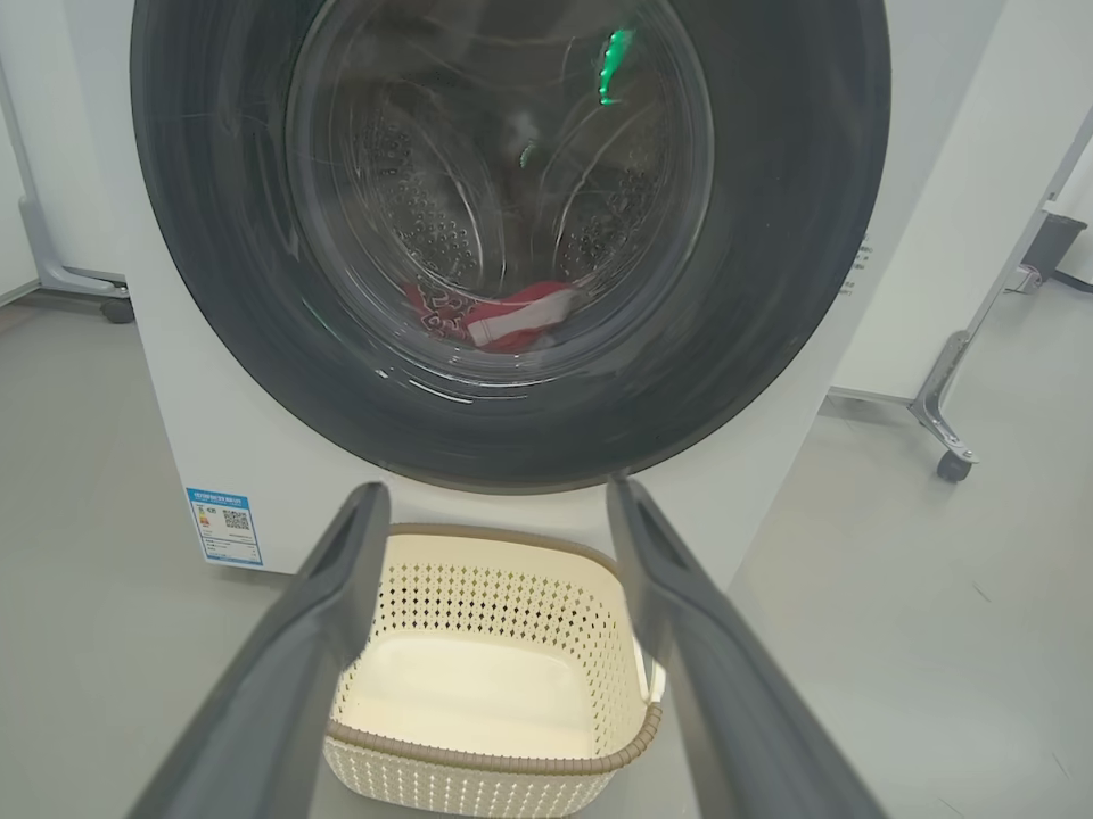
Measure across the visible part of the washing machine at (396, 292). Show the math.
True size: about 48.5 cm
Endpoints: (132, 292), (868, 292)
Apparent size = 868 - 132 = 736 px
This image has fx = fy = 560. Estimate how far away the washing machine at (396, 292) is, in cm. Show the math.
Depth = focal length * true size / apparent size = 560 * 48.5 / 736 = 36.9 cm
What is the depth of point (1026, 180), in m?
0.685
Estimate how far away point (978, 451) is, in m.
0.895
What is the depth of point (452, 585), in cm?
49.4
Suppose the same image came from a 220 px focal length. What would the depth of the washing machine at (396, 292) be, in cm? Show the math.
Depth = focal length * true size / apparent size = 220 * 48.5 / 736 = 14.5 cm
